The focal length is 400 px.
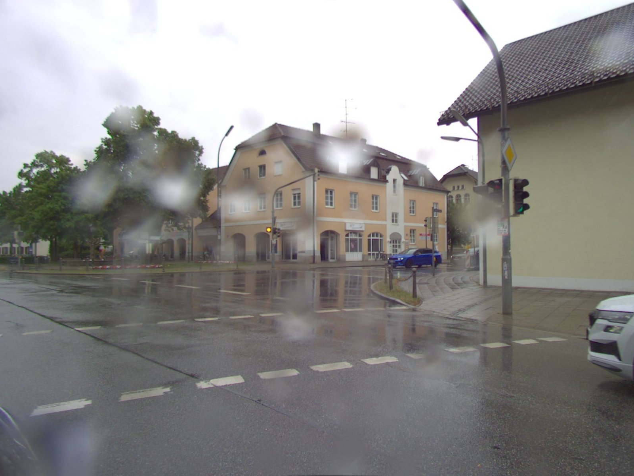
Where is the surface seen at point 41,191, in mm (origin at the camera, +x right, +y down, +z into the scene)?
(-33575, -5477, 49771)

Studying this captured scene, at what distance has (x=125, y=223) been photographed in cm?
3279

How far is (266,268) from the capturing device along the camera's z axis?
102 feet

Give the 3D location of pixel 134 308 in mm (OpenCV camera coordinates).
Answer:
(-4429, 1681, 9854)

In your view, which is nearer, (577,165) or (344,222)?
(577,165)

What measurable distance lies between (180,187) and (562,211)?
30070mm

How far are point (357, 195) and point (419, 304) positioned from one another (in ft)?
91.0

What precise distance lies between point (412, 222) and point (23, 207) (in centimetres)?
5550

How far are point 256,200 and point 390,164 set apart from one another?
54.2 feet

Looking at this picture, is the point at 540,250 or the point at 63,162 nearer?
the point at 540,250

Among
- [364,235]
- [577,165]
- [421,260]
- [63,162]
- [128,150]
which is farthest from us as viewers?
[63,162]

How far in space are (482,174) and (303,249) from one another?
72.4 feet

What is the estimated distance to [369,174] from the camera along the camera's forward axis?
39.4 metres

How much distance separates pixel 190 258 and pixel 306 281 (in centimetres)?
1748

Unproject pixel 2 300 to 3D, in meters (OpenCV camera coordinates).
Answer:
(-8.96, 1.72, 11.68)

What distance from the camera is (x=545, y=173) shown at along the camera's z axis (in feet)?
41.8

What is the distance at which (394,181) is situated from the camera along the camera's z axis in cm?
4183

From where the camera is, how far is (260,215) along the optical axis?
38.5m

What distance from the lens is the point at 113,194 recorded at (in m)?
31.3

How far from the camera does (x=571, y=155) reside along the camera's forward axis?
12226mm

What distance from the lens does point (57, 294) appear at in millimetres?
13327

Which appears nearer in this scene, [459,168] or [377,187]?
[377,187]

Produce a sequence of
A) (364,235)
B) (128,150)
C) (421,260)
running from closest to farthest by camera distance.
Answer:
(421,260)
(128,150)
(364,235)
